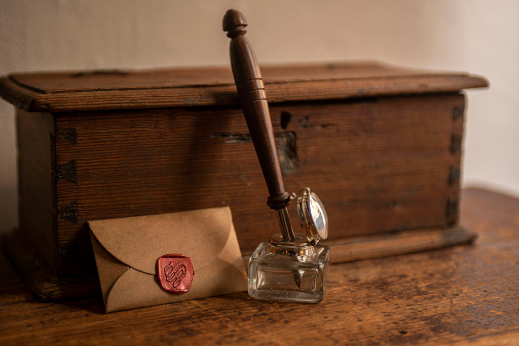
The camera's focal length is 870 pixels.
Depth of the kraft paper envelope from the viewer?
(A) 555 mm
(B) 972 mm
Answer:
(A) 555 mm
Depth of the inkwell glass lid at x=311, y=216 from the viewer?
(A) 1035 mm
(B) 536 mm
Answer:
(B) 536 mm
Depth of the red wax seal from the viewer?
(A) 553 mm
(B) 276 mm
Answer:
(A) 553 mm
